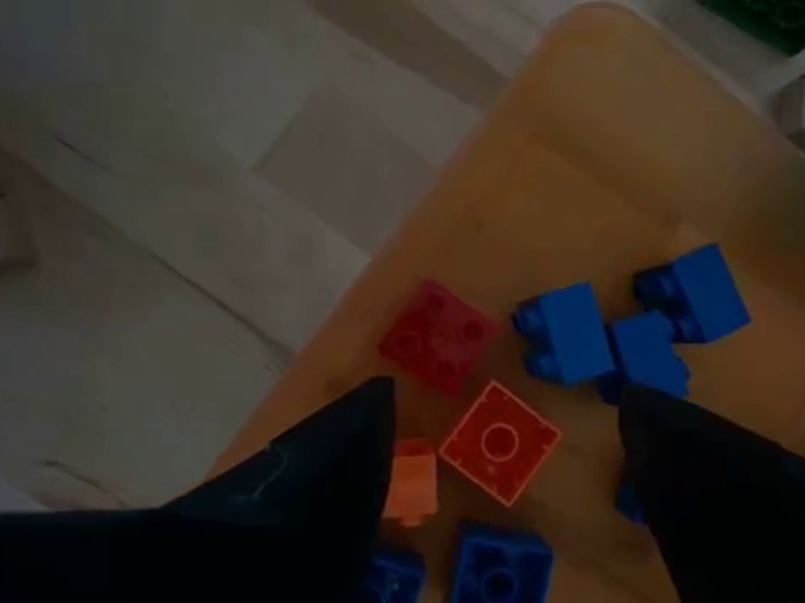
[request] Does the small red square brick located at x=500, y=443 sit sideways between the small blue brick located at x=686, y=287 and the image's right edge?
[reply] No
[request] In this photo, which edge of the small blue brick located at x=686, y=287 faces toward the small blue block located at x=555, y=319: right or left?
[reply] Left
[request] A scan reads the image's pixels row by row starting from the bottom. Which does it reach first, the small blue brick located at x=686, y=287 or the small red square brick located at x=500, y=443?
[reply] The small red square brick
